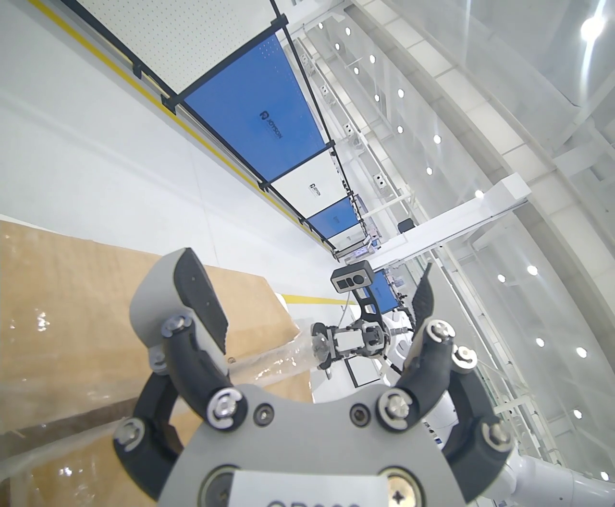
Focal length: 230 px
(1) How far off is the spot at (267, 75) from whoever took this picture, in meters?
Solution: 1.953 meters
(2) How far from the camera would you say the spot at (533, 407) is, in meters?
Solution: 5.191 meters
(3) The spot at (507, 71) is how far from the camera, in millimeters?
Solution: 3953 millimeters
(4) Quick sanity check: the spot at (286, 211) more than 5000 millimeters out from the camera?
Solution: no
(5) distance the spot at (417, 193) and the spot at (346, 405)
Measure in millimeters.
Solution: 7509 millimeters
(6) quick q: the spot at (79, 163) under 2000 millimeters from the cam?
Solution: yes
